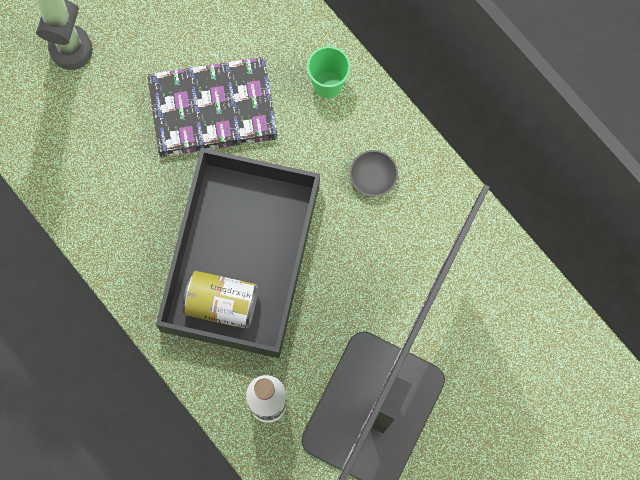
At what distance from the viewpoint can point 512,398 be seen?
82.47 inches

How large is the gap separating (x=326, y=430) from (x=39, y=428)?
86.9 cm

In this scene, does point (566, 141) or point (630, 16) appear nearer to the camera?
point (566, 141)

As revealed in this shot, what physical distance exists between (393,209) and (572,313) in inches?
13.50

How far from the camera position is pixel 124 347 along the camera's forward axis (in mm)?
2734

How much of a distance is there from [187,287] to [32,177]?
0.347 metres

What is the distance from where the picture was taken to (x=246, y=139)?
2.159 metres

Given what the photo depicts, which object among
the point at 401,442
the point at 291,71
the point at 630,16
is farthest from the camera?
the point at 630,16

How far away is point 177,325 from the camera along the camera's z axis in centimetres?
203.8

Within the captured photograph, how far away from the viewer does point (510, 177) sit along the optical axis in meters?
2.522

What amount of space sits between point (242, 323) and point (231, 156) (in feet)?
0.899

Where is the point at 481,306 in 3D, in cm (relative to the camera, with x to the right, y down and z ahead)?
(26.7, 11.0, 212.8)

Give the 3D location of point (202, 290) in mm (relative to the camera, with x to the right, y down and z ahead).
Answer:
(-187, 80, 2049)

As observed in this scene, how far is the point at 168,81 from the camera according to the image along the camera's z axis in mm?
2171

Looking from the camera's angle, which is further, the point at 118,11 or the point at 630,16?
the point at 630,16

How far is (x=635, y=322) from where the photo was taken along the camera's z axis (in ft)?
8.115

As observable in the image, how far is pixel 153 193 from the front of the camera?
2162mm

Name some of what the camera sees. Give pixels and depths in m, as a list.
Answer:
- book (212, 107): 2.162 m
- bottle (266, 398): 1.859 m
